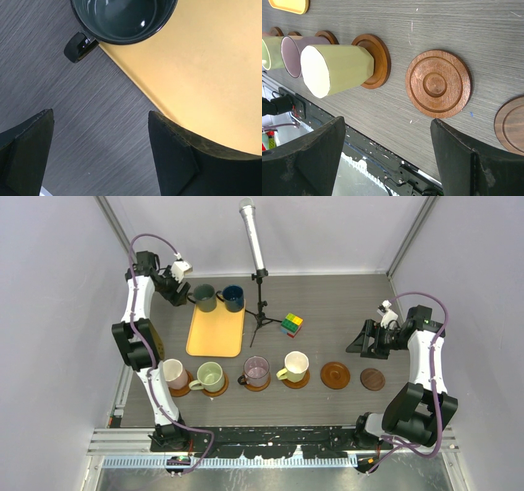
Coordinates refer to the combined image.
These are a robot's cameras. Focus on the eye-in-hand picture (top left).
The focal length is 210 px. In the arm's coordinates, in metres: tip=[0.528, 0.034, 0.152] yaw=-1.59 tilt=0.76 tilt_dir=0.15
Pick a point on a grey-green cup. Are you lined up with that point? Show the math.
Grey-green cup: pixel (124, 5)
Going straight down, the gripper lands at: (117, 90)
Offset right in the image ≈ 0.009 m
Offset up in the image ≈ 0.105 m
Image right, in the arm's axes = (cos(yaw), sin(yaw)) = (cos(-1.59), sin(-1.59)) = (-0.019, -1.000)
Image up, in the arm's axes = (-sin(yaw), cos(yaw)) = (1.000, -0.019)
Move = offset right × image right + offset up × image up = 0.009 × (-0.019, -1.000) + 0.105 × (1.000, -0.019) = (0.105, -0.011) m
Target = tip + move = (0.528, 0.034) + (0.105, -0.011) = (0.633, 0.023) m
Length of the move = √(0.105² + (-0.011)²) = 0.106 m
Lined up (within 0.02 m)? 0.106 ≥ 0.02, so no
